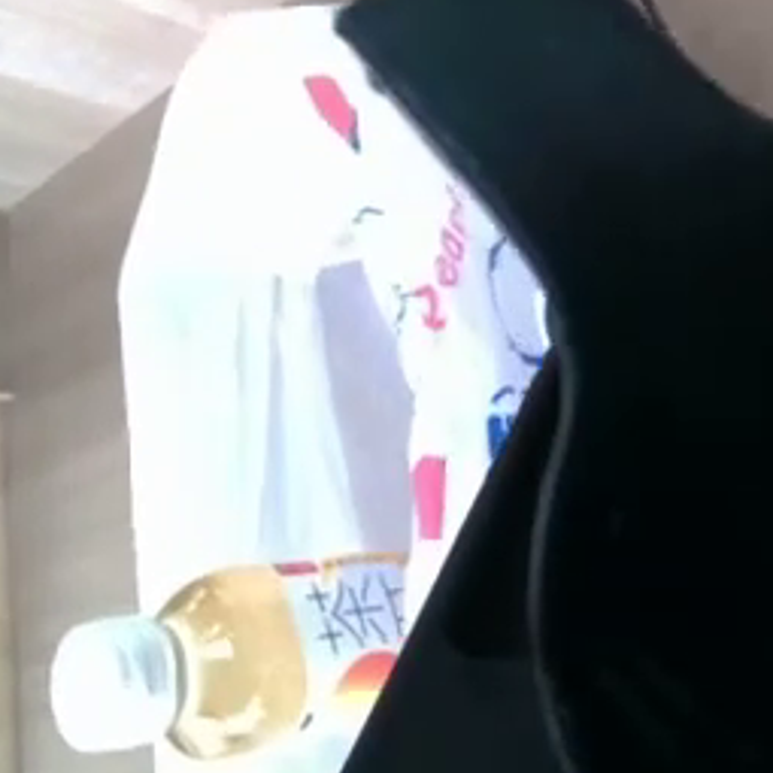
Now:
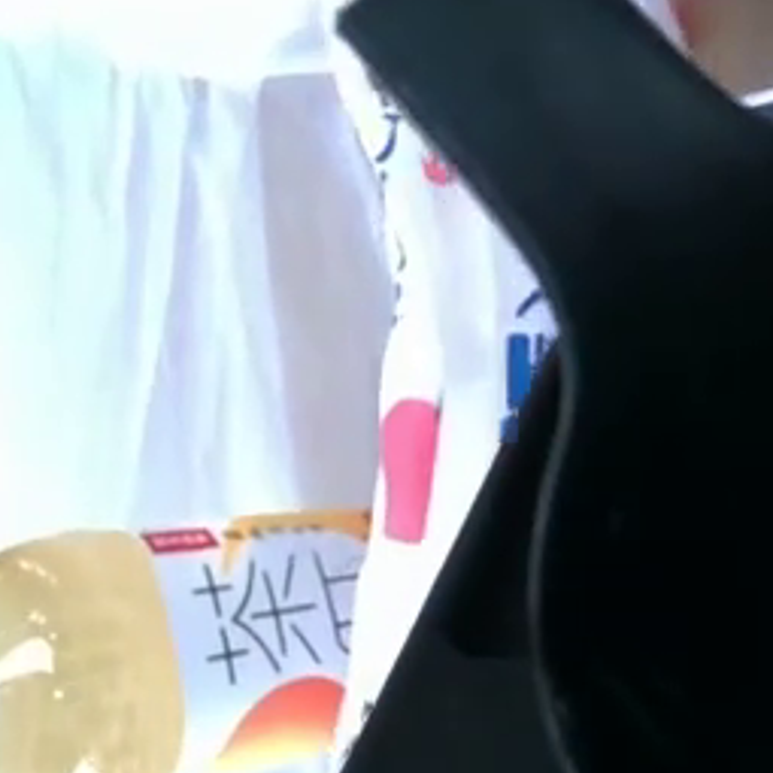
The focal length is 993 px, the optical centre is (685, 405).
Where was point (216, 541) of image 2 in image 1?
[317, 568]
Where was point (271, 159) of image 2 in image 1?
[328, 325]
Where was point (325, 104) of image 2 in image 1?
[359, 282]
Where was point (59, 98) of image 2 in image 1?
[188, 303]
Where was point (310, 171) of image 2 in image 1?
[355, 330]
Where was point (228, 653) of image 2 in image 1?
[331, 634]
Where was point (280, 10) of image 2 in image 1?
[328, 217]
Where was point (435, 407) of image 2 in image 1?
[443, 462]
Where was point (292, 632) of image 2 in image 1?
[369, 623]
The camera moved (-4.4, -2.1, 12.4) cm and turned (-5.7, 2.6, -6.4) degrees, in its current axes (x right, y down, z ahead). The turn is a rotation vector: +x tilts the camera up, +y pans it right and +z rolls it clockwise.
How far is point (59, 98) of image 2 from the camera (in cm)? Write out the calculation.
In image 1: (188, 303)
Lens distortion: too large to triangulate
Depth by eye ≈ 27.5 cm
